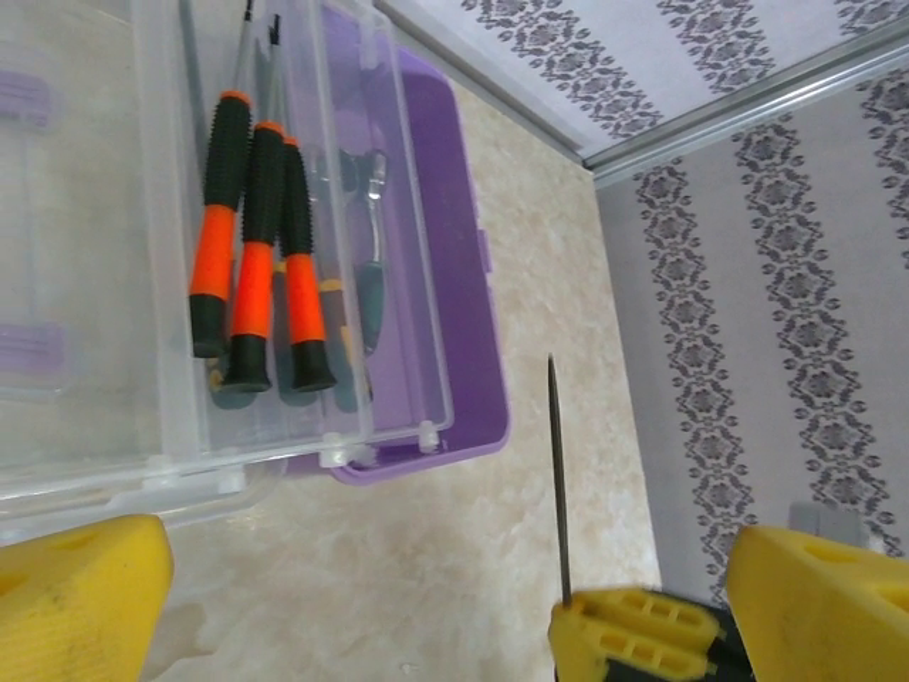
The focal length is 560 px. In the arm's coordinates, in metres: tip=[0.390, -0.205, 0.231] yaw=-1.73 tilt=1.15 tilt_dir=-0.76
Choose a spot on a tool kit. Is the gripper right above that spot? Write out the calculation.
Tool kit: pixel (237, 301)
Where the gripper would land: (28, 560)
Gap right in the image: about 0.004 m
Gap up in the image: about 0.078 m
Image right, in the arm's axes = (cos(yaw), sin(yaw)) = (cos(-1.73), sin(-1.73)) = (-0.159, -0.987)
Image up, in the arm's axes = (-sin(yaw), cos(yaw)) = (0.987, -0.159)
Move = gap right * image right + gap up * image up = 0.004 * (-0.159, -0.987) + 0.078 * (0.987, -0.159) = (0.076, -0.016) m
Target = tip + move = (0.390, -0.205) + (0.076, -0.016) = (0.466, -0.221) m
Distance to move = sqrt(0.076^2 + (-0.016)^2) = 0.078 m
Lined up (within 0.02 m)? 0.078 >= 0.02, so no
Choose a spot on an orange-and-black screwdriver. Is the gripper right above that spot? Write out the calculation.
Orange-and-black screwdriver: pixel (229, 142)
Where the gripper would land: (28, 560)
Gap right in the image: about -0.010 m (measured in the arm's xy plane; from this camera angle, the point appears right of the landing spot)
Gap up in the image: about 0.131 m
Image right, in the arm's axes = (cos(yaw), sin(yaw)) = (cos(-1.73), sin(-1.73)) = (-0.159, -0.987)
Image up, in the arm's axes = (-sin(yaw), cos(yaw)) = (0.987, -0.159)
Move = gap right * image right + gap up * image up = -0.010 * (-0.159, -0.987) + 0.131 * (0.987, -0.159) = (0.131, -0.011) m
Target = tip + move = (0.390, -0.205) + (0.131, -0.011) = (0.521, -0.216) m
Distance to move = sqrt(0.131^2 + (-0.011)^2) = 0.131 m
Lined up (within 0.02 m)? 0.131 >= 0.02, so no
